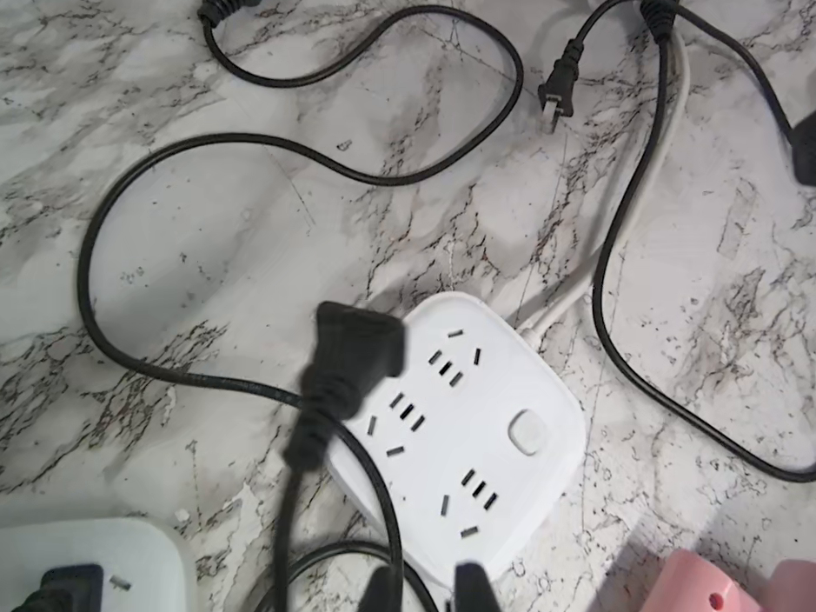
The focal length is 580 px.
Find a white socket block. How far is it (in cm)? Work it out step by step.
Pixel: (472, 430)
Endpoints: (398, 519), (529, 348)
Size in the image = √((529 - 398)² + (519 - 348)²) = 215 px
True size ≈ 8.8 cm
Depth = focal length · true size / size in the image = 580 · 8.8 / 215 = 23.7 cm
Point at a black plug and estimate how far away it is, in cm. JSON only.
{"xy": [559, 86], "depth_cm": 33.6}
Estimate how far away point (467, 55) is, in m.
0.351
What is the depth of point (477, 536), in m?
0.230
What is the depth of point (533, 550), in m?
0.260
